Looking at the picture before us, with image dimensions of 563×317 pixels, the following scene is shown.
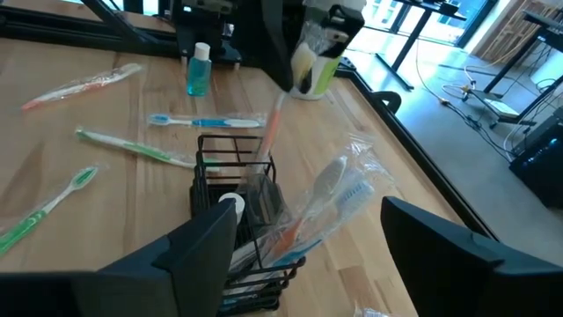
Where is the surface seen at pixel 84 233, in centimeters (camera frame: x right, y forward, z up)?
(-20.7, 28.8, -7.7)

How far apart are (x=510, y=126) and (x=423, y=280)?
3.93m

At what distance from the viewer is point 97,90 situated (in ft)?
1.44

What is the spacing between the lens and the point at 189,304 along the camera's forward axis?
0.216 ft

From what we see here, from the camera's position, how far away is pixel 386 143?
22.90 inches

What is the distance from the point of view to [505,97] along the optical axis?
132.91 inches

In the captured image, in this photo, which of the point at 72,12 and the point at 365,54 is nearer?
the point at 72,12

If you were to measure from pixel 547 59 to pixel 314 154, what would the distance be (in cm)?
437.8

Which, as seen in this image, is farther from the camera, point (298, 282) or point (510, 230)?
point (510, 230)

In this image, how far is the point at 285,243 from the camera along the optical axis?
0.22 metres

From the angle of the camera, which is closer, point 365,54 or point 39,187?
point 39,187

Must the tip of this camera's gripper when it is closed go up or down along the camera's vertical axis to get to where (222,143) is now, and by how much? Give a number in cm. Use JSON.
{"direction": "up", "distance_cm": 4.0}

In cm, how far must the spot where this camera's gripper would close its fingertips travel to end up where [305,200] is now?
9.8

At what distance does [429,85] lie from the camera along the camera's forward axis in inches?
129.39

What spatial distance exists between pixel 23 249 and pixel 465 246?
1.163 feet

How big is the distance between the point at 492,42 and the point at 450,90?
1551 millimetres

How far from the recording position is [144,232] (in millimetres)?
308

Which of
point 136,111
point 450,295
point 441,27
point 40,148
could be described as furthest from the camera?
point 441,27

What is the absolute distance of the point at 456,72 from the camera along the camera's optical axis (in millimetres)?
3896

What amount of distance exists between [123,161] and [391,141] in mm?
487

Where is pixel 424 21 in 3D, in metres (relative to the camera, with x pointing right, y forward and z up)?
(1.387, 2.859, 1.378)

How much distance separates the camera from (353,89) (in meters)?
0.71

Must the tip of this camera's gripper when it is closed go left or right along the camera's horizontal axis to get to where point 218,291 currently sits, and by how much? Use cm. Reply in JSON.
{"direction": "left", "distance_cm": 3.1}

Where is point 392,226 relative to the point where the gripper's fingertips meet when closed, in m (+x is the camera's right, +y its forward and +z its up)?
(0.025, -0.012, -0.005)

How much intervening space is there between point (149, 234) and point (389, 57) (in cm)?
361.7

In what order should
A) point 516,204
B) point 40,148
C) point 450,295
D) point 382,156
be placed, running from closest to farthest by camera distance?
point 450,295
point 40,148
point 382,156
point 516,204

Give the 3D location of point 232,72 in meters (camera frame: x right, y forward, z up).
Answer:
(-0.114, 0.597, 0.179)
